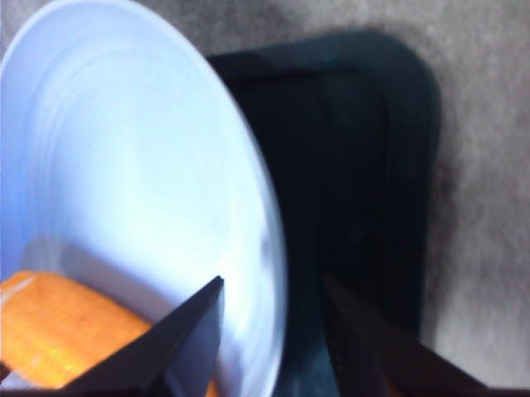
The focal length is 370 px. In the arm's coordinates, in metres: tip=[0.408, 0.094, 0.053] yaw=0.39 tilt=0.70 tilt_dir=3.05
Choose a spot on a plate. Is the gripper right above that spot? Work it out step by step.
Plate: pixel (125, 165)
Spot straight below the gripper: (284, 282)
Gap right in the image ~ -0.085 m
Gap up in the image ~ 0.040 m
Image right, in the arm's axes = (cos(yaw), sin(yaw)) = (cos(0.39), sin(0.39)) = (0.925, 0.380)
Image up, in the arm's axes = (-sin(yaw), cos(yaw)) = (-0.380, 0.925)
Move = gap right * image right + gap up * image up = -0.085 * (0.925, 0.380) + 0.040 * (-0.380, 0.925) = (-0.094, 0.005) m
Target = tip + move = (0.408, 0.094) + (-0.094, 0.005) = (0.314, 0.099) m
Distance to move = sqrt((-0.094)**2 + 0.005**2) = 0.094 m
Lined up (within 0.02 m)? 0.094 >= 0.02, so no
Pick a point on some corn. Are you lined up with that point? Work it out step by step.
Corn: pixel (50, 332)
Spot straight below the gripper: (284, 282)
Gap right in the image ~ -0.102 m
Gap up in the image ~ -0.034 m
Image right, in the arm's axes = (cos(yaw), sin(yaw)) = (cos(0.39), sin(0.39)) = (0.925, 0.380)
Image up, in the arm's axes = (-sin(yaw), cos(yaw)) = (-0.380, 0.925)
Move = gap right * image right + gap up * image up = -0.102 * (0.925, 0.380) + (-0.034) * (-0.380, 0.925) = (-0.081, -0.070) m
Target = tip + move = (0.408, 0.094) + (-0.081, -0.070) = (0.327, 0.024) m
Distance to move = sqrt((-0.081)**2 + (-0.070)**2) = 0.107 m
Lined up (within 0.02 m)? 0.107 >= 0.02, so no
